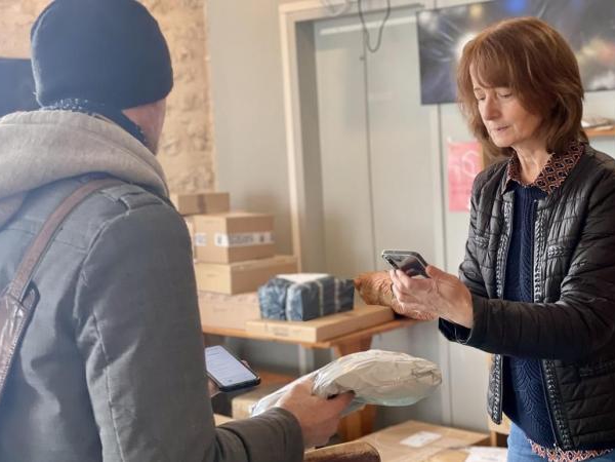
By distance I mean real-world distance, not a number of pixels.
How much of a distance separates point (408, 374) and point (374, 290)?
50 cm

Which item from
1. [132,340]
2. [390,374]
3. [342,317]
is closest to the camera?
[132,340]

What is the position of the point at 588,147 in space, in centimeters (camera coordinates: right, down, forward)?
(59, -18, 189)

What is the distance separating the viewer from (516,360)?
190 centimetres

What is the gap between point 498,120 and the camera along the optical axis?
1.89 m

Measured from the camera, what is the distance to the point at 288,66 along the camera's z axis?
15.5 ft

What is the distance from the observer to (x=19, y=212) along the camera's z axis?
3.92 ft

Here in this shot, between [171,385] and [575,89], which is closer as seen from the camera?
[171,385]

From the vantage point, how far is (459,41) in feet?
13.0

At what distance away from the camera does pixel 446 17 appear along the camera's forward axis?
4014mm

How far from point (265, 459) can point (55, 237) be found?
409 millimetres

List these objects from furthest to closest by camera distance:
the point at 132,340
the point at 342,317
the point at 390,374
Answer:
the point at 342,317
the point at 390,374
the point at 132,340

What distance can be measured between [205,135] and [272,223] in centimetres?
94

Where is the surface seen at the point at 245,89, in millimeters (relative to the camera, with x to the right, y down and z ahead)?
(-342, -776, 4972)

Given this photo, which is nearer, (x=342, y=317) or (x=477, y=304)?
(x=477, y=304)

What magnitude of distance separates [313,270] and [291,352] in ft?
1.55

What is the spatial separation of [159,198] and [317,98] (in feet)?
12.2

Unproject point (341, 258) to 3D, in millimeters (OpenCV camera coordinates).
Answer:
(184, 146, 4842)

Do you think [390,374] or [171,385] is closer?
[171,385]

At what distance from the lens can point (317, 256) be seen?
4.87m

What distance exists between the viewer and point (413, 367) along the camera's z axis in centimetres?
173

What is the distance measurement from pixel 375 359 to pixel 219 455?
56 cm

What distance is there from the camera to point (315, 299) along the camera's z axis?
13.2ft
